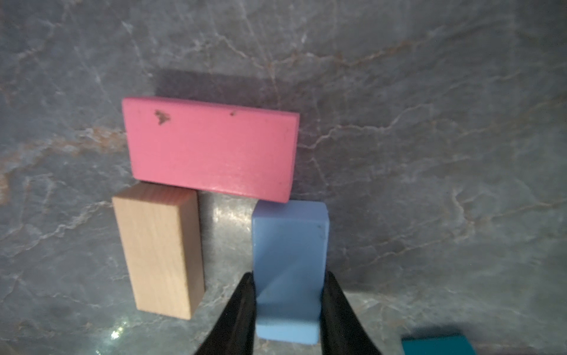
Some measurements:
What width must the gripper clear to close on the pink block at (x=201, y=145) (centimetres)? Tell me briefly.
Somewhere near 2.9 centimetres.
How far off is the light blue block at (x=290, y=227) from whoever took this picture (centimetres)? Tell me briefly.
The depth is 7.4 centimetres.
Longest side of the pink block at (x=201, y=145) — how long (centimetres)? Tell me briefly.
close to 6.0 centimetres
